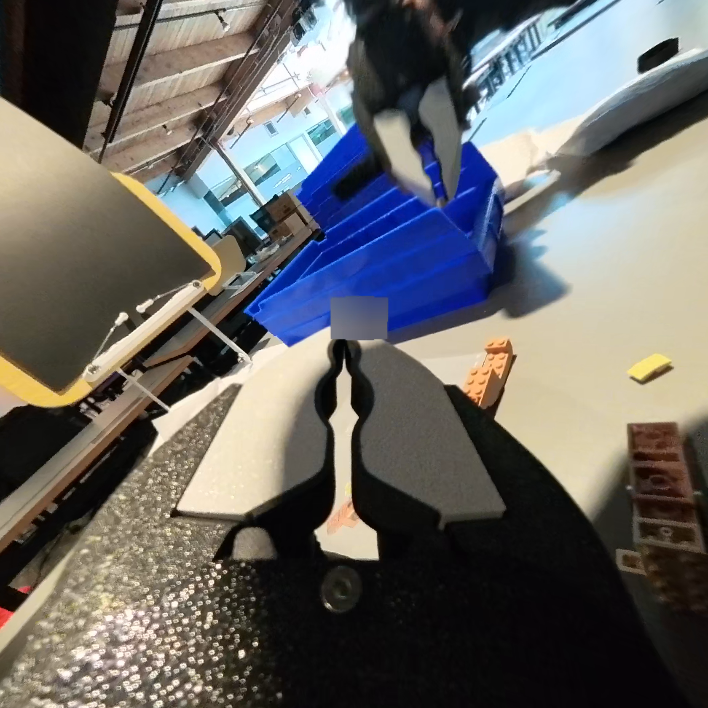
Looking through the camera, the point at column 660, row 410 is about 16.7 cm away.
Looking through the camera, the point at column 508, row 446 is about 7.7 cm away.
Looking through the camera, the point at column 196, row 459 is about 7.2 cm away.
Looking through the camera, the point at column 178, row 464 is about 7.1 cm away.
